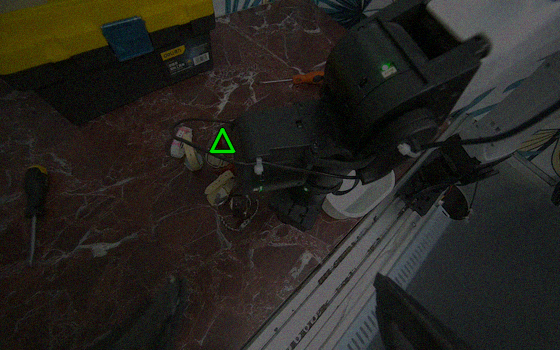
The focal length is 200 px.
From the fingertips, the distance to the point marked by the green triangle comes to 38 centimetres.
